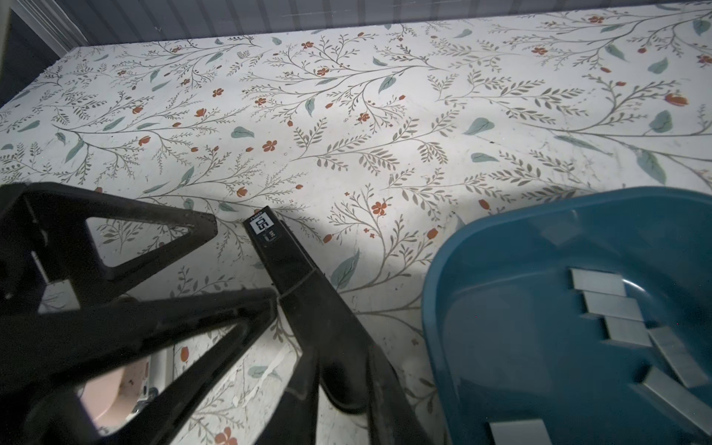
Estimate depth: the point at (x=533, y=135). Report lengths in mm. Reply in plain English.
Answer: In this image, the depth of the point at (x=533, y=135) is roughly 233 mm.
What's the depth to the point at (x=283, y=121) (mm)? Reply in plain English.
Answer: The depth of the point at (x=283, y=121) is 293 mm.
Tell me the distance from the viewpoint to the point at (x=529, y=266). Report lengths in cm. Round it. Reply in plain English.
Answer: Relative to the camera, the point at (x=529, y=266) sits at a depth of 17 cm.
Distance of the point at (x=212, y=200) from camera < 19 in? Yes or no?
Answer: yes
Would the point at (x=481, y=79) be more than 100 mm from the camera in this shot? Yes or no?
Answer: yes
